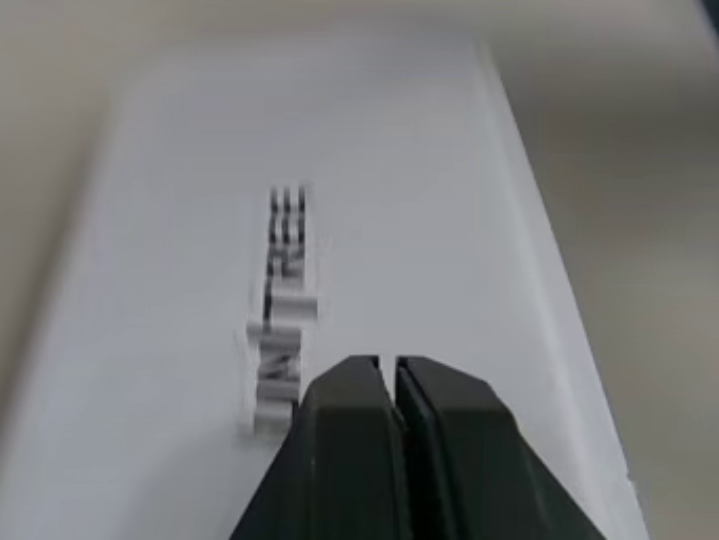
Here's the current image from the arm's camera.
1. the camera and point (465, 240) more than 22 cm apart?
No.
